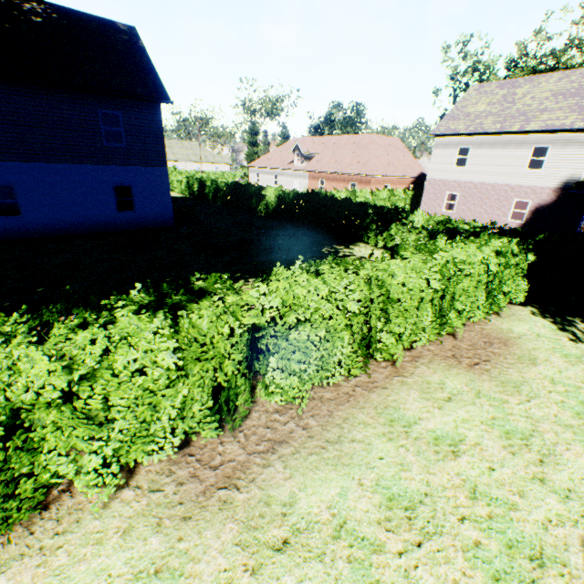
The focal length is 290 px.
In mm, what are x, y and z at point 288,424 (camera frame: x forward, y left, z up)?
(4941, 54, -2247)

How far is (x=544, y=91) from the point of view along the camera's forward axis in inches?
839

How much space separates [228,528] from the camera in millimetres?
3498

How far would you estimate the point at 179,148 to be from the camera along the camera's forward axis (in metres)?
69.5

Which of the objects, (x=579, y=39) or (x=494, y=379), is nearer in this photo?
(x=494, y=379)

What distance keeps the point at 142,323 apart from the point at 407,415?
15.2 ft

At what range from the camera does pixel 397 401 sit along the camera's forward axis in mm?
5555

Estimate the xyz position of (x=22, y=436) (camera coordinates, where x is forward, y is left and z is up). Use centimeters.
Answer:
(310, 287, -154)

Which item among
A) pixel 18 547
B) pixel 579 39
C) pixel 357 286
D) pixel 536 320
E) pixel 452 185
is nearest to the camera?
pixel 18 547

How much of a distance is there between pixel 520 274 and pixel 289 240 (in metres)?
11.1

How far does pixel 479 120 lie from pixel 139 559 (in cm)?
3026

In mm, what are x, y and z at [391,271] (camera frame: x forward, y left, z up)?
(6172, -2093, 434)

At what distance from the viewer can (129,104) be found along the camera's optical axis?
15.3 meters

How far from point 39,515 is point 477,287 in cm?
937

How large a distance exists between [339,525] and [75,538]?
3.07 metres

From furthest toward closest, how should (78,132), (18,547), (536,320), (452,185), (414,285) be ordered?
(452,185) → (78,132) → (536,320) → (414,285) → (18,547)

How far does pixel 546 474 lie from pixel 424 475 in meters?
1.87

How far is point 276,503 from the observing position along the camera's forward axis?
379cm

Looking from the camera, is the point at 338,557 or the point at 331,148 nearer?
the point at 338,557

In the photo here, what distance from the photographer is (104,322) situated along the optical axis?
4016 millimetres

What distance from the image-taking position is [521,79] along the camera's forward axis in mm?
23359

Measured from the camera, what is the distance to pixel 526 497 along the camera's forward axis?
13.2 feet

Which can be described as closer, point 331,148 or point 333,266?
point 333,266
